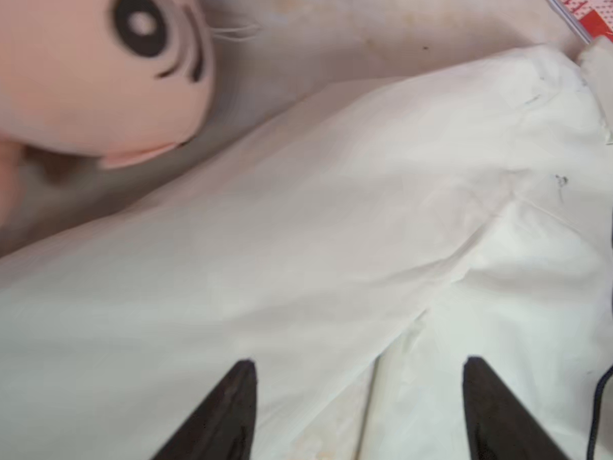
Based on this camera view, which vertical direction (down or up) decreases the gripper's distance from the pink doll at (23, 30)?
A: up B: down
A
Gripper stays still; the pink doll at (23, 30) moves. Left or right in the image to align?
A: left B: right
B
